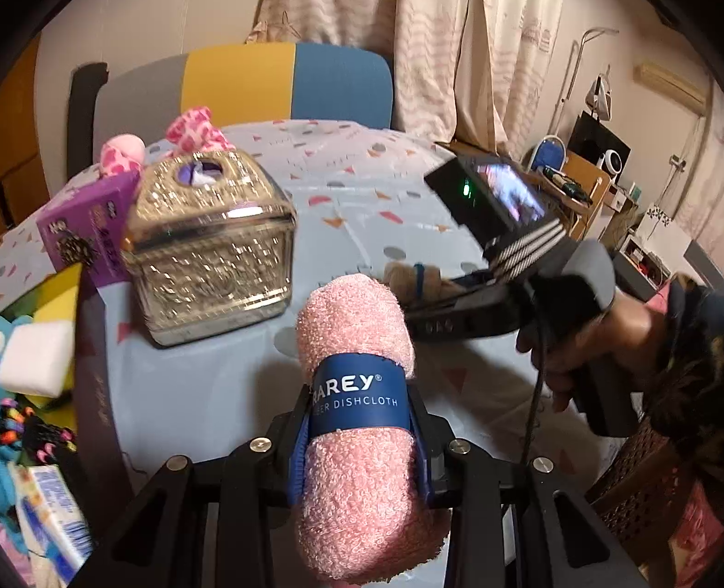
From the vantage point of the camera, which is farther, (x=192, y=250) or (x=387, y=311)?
(x=192, y=250)

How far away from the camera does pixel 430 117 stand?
0.95 meters

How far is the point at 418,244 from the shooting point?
359 mm

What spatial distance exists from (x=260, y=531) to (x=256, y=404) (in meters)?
0.13

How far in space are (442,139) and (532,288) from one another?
3.515 ft

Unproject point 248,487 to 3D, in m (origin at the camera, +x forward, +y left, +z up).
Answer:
(0.053, 0.028, -0.046)

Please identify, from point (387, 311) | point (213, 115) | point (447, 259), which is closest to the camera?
point (387, 311)

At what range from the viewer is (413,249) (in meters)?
0.35

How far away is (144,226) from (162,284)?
3.9 centimetres

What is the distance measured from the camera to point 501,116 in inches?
42.35

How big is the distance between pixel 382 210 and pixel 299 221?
0.13 meters

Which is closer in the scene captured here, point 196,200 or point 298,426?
point 298,426

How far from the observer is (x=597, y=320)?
103mm

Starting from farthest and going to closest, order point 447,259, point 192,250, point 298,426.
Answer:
point 447,259 → point 192,250 → point 298,426

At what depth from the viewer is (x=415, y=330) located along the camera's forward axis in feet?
0.58

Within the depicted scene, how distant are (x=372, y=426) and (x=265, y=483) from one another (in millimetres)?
36

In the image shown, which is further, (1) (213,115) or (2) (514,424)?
(1) (213,115)

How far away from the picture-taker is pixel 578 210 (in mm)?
1297

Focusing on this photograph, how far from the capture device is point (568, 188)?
1.25 meters

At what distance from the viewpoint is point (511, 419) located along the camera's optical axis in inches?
7.20

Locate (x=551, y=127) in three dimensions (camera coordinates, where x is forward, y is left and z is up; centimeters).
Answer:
(141.9, -133.3, 121.3)

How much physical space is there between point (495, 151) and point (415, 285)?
45.49 inches

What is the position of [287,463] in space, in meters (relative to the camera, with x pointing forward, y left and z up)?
(0.065, 0.020, -0.045)
